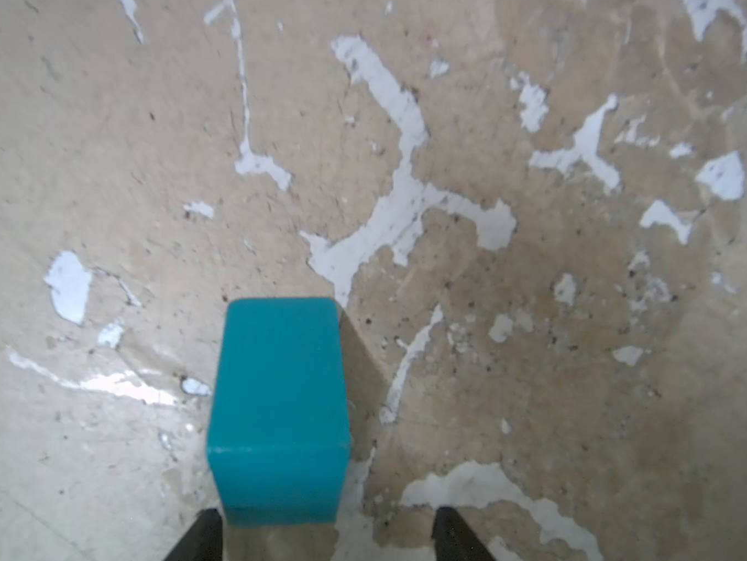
**Question:** Move the jaws to point at the teal block at (x=279, y=403): how far each way?
Options: 0.9 centimeters left, then 3.6 centimeters up | 0.9 centimeters left, then 3.6 centimeters down
**Answer:** 0.9 centimeters left, then 3.6 centimeters up

